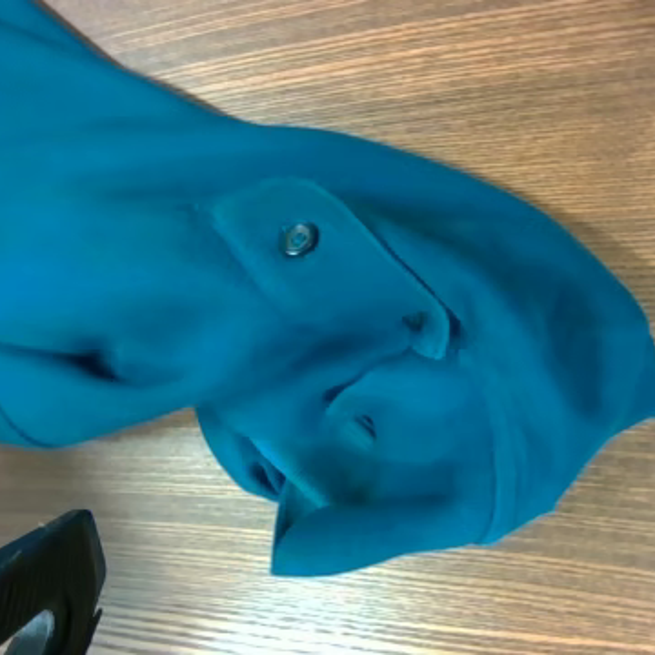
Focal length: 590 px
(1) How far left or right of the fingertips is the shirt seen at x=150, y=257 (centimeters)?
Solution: Left: 8.2 cm.
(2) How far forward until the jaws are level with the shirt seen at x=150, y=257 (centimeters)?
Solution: 11.3 cm.
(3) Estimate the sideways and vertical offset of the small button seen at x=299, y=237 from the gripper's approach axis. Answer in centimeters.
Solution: Left: 2.9 cm; up: 2.3 cm.
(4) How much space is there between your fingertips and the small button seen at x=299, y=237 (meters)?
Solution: 0.102 m.
